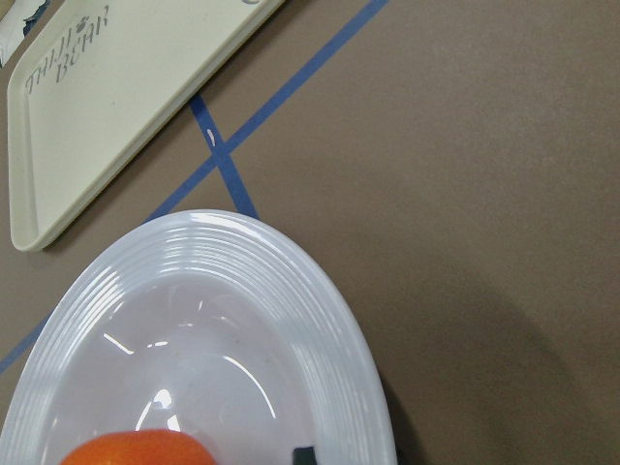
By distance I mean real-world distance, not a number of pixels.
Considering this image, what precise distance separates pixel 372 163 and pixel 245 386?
0.367ft

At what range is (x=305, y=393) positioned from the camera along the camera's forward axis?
0.150 m

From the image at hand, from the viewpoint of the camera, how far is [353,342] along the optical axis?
5.61 inches

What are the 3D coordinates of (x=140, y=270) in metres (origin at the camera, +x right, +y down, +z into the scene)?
(-0.080, 0.019, 0.211)

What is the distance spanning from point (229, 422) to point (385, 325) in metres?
0.080

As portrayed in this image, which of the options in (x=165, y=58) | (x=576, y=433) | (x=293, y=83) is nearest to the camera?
(x=576, y=433)

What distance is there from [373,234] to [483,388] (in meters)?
0.072

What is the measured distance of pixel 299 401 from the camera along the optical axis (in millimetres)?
167

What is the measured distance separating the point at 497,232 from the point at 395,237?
3.9cm

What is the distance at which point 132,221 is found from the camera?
0.288 metres

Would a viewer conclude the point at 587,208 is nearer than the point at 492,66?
Yes

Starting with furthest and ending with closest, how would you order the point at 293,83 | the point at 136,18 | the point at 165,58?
the point at 136,18, the point at 165,58, the point at 293,83

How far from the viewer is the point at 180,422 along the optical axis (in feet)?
0.667

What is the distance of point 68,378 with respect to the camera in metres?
0.219

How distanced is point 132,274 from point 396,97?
0.149 meters

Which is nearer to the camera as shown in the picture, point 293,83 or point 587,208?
point 587,208

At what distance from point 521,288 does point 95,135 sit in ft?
1.062

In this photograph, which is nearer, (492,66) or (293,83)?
(492,66)

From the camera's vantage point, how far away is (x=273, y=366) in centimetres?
18.1

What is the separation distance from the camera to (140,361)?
0.721 ft

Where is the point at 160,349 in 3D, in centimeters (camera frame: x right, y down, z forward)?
(-7.3, 5.7, 21.7)

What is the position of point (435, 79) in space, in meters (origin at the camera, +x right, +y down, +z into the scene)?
(0.054, -0.066, 0.196)

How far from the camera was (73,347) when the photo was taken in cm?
22.1
